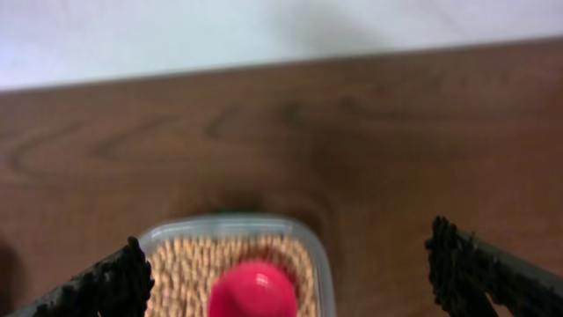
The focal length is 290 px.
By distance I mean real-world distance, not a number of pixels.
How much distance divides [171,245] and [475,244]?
218 millimetres

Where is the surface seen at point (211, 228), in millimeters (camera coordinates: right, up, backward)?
(-55, -58, -232)

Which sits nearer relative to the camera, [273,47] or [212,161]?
[212,161]

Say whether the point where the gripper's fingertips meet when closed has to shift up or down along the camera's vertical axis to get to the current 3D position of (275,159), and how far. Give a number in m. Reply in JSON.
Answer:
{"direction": "up", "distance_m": 0.032}

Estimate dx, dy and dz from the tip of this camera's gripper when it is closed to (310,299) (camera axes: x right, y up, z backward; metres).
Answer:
(0.024, -0.074, -0.122)

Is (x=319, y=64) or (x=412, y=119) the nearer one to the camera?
(x=412, y=119)

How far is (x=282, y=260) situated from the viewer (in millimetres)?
232

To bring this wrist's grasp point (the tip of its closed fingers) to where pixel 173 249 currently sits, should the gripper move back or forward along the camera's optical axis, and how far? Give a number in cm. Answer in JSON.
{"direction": "forward", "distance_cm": 13.9}

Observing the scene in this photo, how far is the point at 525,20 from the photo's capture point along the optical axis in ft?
1.184

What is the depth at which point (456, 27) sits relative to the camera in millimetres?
359

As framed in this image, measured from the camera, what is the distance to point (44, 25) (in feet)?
0.961

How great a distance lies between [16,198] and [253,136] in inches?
10.86

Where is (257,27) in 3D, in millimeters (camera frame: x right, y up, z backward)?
(-25, 148, -327)

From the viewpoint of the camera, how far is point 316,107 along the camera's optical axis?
35.5 centimetres

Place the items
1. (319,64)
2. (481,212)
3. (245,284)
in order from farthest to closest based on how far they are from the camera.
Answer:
(319,64)
(481,212)
(245,284)

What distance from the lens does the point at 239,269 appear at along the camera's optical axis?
0.220 metres

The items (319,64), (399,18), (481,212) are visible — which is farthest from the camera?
(319,64)

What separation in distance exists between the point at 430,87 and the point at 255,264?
309 mm

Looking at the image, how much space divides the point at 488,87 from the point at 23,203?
0.573 meters

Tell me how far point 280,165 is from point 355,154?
88 mm

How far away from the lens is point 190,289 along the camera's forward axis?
0.747 ft

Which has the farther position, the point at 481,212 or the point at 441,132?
the point at 441,132

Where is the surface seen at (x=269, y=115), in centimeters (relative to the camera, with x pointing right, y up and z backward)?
(-1.1, 5.1, -35.2)

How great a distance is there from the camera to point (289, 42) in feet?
1.160

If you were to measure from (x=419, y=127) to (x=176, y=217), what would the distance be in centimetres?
29.8

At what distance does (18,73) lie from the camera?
35.0 cm

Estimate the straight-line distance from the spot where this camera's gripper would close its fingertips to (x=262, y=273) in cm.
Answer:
13.7
